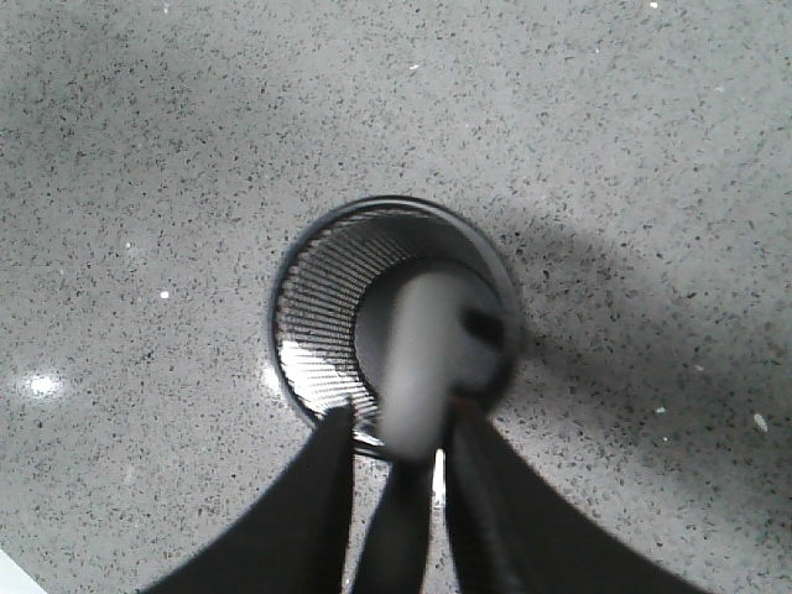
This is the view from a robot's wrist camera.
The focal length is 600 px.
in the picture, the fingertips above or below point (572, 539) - above
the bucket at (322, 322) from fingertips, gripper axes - 1.3 in to the left, 1.4 in down, 5.5 in forward
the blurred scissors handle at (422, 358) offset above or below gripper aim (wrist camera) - 0.6 in up
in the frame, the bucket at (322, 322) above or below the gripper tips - above
